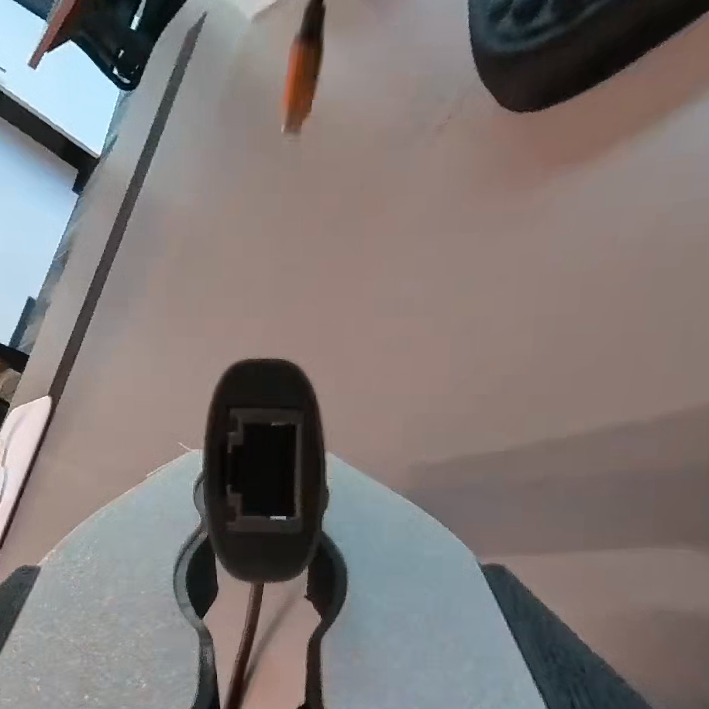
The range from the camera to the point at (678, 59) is 21.7 cm.
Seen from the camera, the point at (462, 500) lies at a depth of 18.2 cm.
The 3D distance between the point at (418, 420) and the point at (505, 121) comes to 11.7 cm.
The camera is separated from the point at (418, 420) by 21.2 cm.
